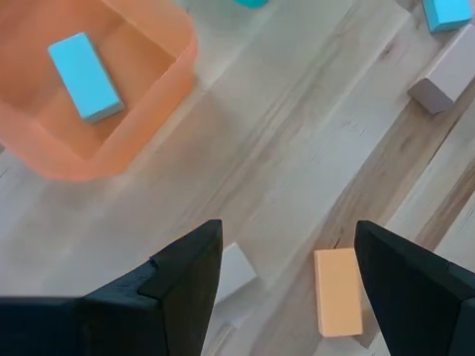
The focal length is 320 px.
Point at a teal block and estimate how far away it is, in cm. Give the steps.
Pixel: (99, 104)
Edge pixels: (66, 38), (105, 117)
Apparent size = sqrt((105 - 66)^2 + (117 - 38)^2) = 88 px
True size: about 6.4 cm
Depth = focal length * true size / apparent size = 320 * 6.4 / 88 = 23.3 cm
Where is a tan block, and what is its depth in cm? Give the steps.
Pixel: (439, 85)
Edge pixels: (437, 56), (469, 83)
Apparent size = sqrt((469 - 437)^2 + (83 - 56)^2) = 42 px
True size: about 3.1 cm
Depth = focal length * true size / apparent size = 320 * 3.1 / 42 = 23.6 cm
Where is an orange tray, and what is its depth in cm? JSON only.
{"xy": [7, 90], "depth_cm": 24.2}
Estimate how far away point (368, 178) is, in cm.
25.6
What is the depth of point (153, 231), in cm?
23.9
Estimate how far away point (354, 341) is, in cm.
24.1
